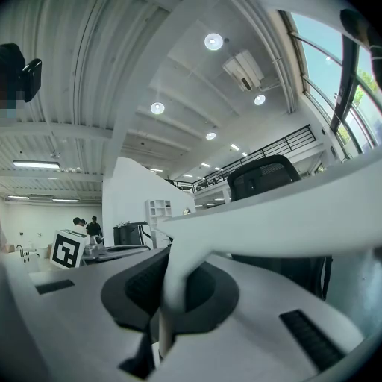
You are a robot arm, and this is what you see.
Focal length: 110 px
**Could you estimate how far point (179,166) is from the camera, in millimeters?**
About 6988mm

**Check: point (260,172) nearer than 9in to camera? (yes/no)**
No

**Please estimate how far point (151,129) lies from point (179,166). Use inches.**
About 110.3in

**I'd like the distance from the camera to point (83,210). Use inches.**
About 140.5in

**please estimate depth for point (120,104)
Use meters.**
About 1.046m

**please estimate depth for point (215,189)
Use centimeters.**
About 638.5cm

